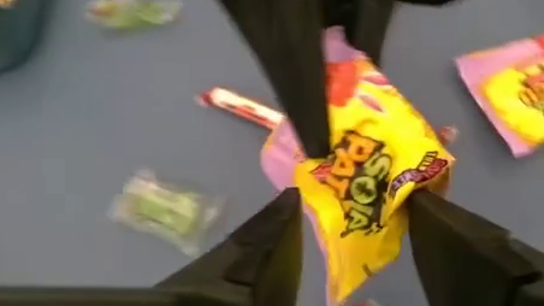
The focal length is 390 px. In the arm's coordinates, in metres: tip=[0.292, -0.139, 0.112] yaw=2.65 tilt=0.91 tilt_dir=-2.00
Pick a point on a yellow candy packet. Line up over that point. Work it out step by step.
Yellow candy packet: at (366, 184)
Going straight down, the gripper lands at: (354, 231)
Gap right in the picture ≈ 0.004 m
Gap up in the picture ≈ 0.011 m
Picture right, in the arm's axes = (cos(yaw), sin(yaw)) = (cos(2.65), sin(2.65)) = (-0.882, 0.472)
Picture up, in the arm's axes = (-sin(yaw), cos(yaw)) = (-0.472, -0.882)
Move = gap right × picture right + gap up × picture up = 0.004 × (-0.882, 0.472) + 0.011 × (-0.472, -0.882) = (-0.009, -0.008) m
Target = tip + move = (0.292, -0.139) + (-0.009, -0.008) = (0.283, -0.147) m
Distance to move = √((-0.009)² + (-0.008)²) = 0.012 m
Lined up before the move (within 0.02 m)? 0.012 < 0.02, so yes
